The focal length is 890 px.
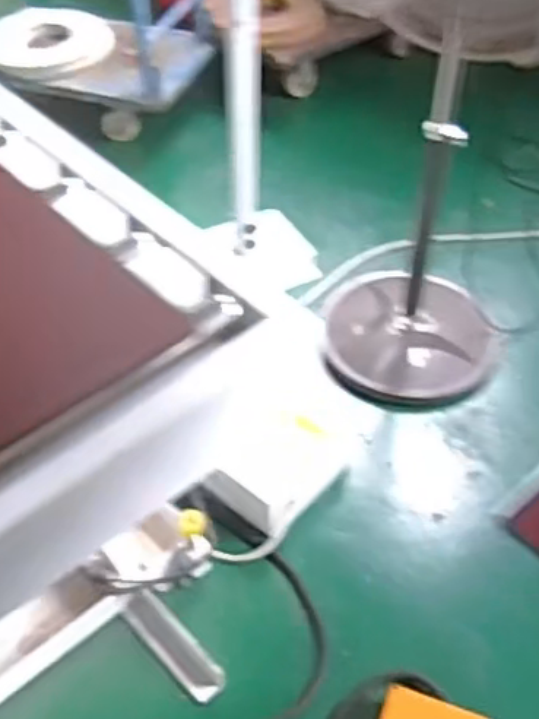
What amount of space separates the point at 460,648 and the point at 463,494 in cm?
41.9

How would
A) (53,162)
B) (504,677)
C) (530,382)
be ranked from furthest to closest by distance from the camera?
(530,382) → (504,677) → (53,162)

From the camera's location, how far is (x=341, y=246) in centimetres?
257.9

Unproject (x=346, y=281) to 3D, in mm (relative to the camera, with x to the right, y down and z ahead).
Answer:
(198, -204, 2297)

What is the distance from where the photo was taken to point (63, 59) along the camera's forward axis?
2.683 m

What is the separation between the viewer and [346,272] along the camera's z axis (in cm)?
227.6

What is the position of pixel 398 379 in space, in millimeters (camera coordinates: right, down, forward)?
(292, 43, 2051)

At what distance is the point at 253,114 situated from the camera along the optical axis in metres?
1.995

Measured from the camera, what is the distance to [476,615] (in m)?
1.635

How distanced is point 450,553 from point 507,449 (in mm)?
361

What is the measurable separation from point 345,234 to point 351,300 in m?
0.332

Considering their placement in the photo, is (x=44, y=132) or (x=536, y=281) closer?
(x=44, y=132)

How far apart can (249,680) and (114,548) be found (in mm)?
339

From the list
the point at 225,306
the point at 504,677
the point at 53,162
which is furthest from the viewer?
the point at 504,677

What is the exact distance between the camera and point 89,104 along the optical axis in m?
2.618

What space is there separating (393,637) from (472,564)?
201 mm

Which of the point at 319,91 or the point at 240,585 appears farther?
the point at 319,91

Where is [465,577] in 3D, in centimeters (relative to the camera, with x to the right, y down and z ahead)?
(36.3, 40.4, 168.1)

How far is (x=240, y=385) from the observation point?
1840mm

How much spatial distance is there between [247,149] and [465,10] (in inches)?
26.21

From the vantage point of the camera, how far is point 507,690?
1565 mm

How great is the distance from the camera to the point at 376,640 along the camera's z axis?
169.1 cm
